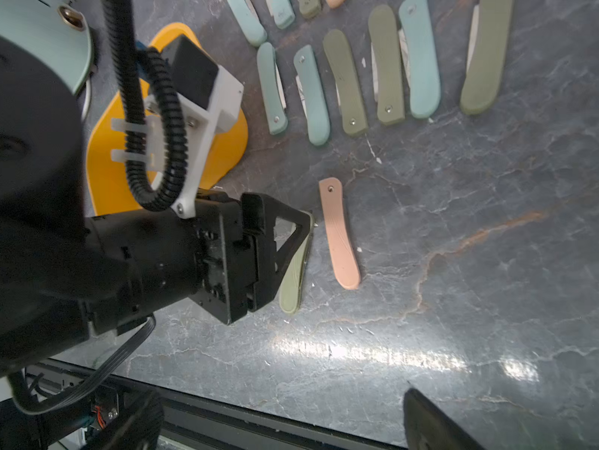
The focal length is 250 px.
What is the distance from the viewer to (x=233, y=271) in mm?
140

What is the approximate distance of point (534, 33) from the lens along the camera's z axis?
19.3 cm

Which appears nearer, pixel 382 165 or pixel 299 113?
pixel 382 165

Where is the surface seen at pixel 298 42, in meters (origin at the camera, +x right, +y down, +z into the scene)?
(-0.002, -0.186, 0.276)

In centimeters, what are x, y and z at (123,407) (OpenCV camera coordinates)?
(-28.8, 27.7, 39.3)

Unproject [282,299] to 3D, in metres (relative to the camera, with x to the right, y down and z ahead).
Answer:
(-0.021, 0.077, 0.281)

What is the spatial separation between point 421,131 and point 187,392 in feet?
1.347

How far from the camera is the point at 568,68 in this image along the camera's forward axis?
0.606 ft

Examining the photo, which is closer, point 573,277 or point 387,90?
point 573,277

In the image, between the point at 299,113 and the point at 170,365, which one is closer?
the point at 299,113

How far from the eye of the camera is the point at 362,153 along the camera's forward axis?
0.809 ft

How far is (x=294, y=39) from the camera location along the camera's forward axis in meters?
0.277

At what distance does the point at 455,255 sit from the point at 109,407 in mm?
540

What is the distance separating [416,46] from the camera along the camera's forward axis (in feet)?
0.715

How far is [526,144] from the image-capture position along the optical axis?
0.194 meters

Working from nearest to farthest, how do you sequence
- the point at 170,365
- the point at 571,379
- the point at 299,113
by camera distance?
1. the point at 571,379
2. the point at 299,113
3. the point at 170,365

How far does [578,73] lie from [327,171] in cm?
18.5

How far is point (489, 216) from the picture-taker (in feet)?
0.664

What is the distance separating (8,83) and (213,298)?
0.380ft

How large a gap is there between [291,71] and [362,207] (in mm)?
163

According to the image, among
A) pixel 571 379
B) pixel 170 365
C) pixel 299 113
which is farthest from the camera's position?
pixel 170 365

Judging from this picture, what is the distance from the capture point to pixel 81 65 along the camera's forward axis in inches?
18.03

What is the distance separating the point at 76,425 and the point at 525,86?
699mm
